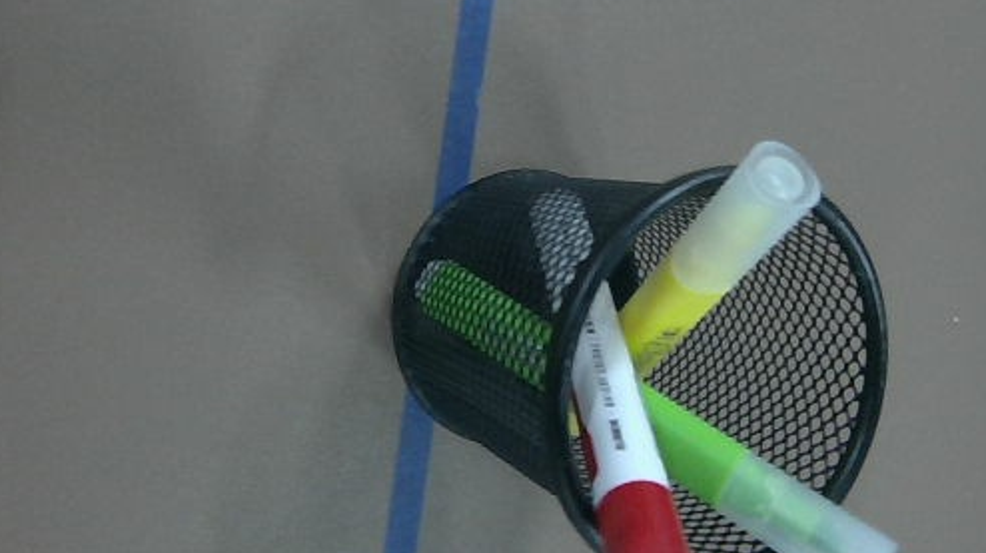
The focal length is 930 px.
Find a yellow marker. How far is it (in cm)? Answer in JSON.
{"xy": [771, 190], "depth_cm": 17.6}
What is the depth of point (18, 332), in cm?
21.6
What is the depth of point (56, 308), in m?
0.219
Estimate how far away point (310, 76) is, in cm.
24.5
